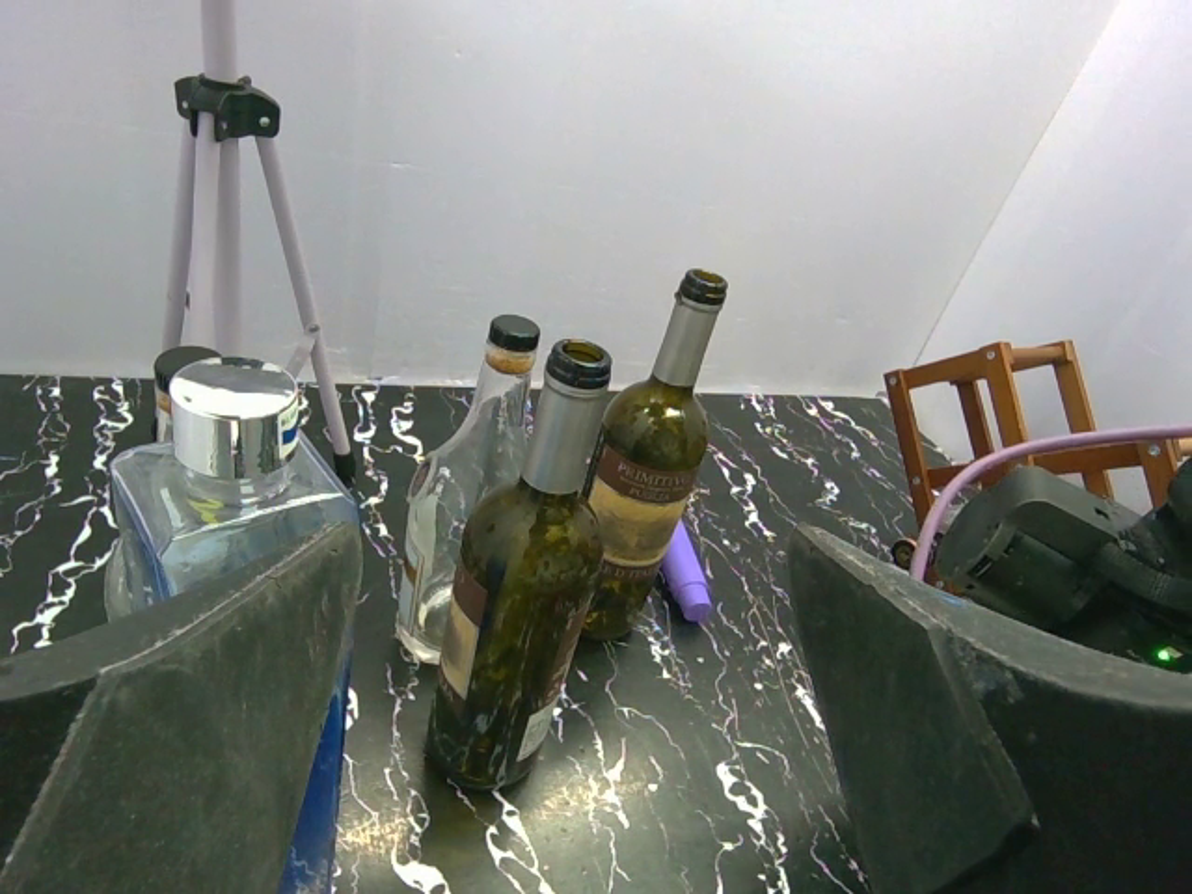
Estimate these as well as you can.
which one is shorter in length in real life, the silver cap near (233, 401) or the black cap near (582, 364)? The black cap.
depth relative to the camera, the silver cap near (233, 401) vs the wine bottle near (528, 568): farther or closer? Closer.
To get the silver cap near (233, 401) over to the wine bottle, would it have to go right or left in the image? Right.
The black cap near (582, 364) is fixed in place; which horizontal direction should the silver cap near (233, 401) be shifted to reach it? Right.
